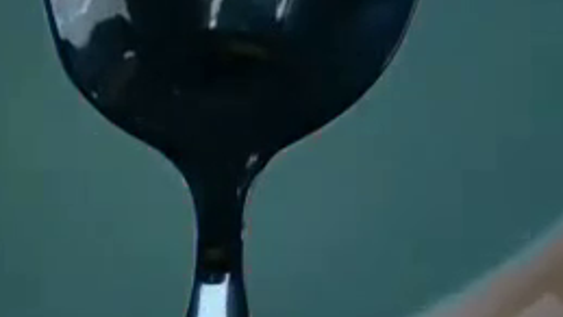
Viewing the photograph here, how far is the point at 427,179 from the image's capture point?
14.3 centimetres

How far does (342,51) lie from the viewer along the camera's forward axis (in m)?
0.097

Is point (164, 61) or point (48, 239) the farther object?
point (48, 239)

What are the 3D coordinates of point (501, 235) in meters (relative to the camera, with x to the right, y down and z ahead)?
(0.039, 0.015, 0.137)

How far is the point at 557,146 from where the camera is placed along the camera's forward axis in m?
0.136

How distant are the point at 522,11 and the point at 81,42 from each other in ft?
0.277

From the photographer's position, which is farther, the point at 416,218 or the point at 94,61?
the point at 416,218

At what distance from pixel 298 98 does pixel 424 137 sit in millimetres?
54

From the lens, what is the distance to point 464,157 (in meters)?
0.142

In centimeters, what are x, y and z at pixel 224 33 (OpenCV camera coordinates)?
(-0.8, -1.6, 9.4)

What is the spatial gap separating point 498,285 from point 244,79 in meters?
0.203

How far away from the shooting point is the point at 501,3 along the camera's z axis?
0.142 meters

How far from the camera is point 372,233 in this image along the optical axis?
0.143m

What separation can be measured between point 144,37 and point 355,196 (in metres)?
0.066

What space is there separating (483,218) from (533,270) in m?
0.148

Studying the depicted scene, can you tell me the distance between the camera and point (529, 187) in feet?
0.448

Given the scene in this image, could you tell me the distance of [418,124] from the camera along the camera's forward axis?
145mm

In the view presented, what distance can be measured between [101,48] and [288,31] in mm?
24

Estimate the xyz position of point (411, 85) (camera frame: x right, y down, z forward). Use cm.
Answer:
(2.4, -1.4, 14.6)

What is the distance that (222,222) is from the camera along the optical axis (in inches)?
3.82
